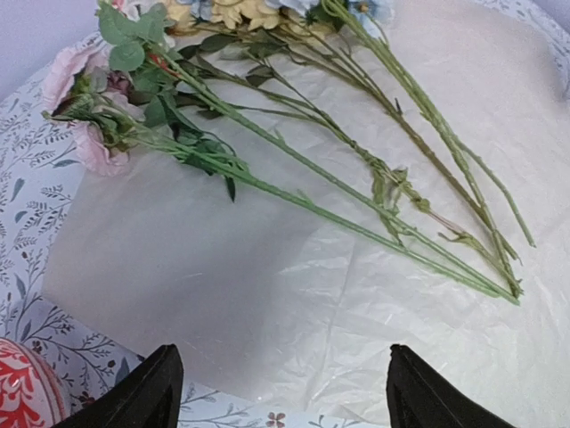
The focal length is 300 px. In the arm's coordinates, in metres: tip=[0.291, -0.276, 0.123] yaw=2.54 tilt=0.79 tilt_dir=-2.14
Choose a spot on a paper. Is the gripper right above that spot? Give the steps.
Paper: at (283, 309)
Where the gripper would land: (289, 337)
Offset right in the picture ~ -0.004 m
Offset up in the picture ~ 0.020 m
Picture right, in the arm's axes = (cos(yaw), sin(yaw)) = (cos(2.54), sin(2.54)) = (-0.824, 0.566)
Picture up, in the arm's axes = (-sin(yaw), cos(yaw)) = (-0.566, -0.824)
Move = offset right * picture right + offset up * picture up = -0.004 * (-0.824, 0.566) + 0.020 * (-0.566, -0.824) = (-0.008, -0.019) m
Goal = tip + move = (0.291, -0.276) + (-0.008, -0.019) = (0.283, -0.295) m
Distance to move = sqrt((-0.008)**2 + (-0.019)**2) = 0.021 m
Lined up (within 0.02 m)? 0.021 >= 0.02, so no
